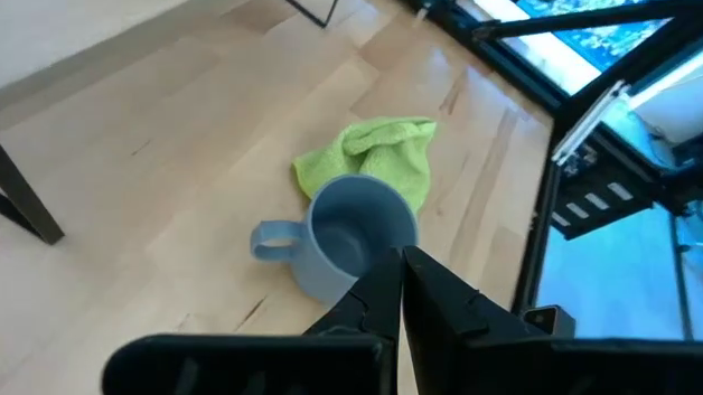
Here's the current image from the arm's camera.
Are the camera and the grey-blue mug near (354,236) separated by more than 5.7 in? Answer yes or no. Yes.
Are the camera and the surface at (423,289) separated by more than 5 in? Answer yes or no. No.
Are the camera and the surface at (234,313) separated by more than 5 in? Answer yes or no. Yes.
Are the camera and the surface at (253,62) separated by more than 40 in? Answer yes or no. No.
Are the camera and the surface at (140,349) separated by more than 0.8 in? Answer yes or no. Yes.
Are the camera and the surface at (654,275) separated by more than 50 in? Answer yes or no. Yes.
